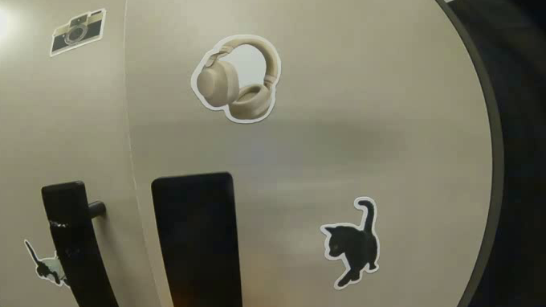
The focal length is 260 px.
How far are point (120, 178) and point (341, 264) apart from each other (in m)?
0.152

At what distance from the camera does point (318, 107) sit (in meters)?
0.141

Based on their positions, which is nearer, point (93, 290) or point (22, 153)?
point (93, 290)

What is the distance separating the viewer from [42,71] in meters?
0.131

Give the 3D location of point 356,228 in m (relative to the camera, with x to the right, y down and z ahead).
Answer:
(0.052, 0.048, 0.143)

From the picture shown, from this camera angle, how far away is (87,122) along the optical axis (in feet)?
0.449

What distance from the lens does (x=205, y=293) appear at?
0.094 meters

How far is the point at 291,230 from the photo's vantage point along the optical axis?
0.139m

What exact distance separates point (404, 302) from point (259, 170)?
6.47 inches

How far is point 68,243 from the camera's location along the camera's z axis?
0.300 ft

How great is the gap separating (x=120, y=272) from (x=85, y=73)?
0.538ft

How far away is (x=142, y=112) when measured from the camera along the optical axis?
5.16 inches

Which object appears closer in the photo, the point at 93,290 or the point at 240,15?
the point at 93,290

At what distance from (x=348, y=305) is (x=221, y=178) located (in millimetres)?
139

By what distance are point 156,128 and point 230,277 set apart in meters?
0.097

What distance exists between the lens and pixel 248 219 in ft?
0.439

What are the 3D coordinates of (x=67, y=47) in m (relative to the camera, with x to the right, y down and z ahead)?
(-0.141, -0.104, 0.132)

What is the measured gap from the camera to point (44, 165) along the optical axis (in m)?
0.133

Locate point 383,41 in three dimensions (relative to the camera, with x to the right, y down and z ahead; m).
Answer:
(0.073, -0.083, 0.137)

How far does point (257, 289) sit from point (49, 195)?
0.445 feet
